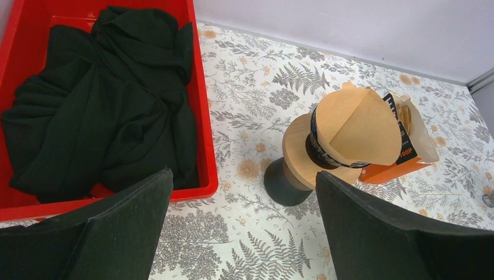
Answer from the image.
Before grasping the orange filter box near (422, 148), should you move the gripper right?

Yes.

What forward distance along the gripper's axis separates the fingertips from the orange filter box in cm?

20.0 cm.

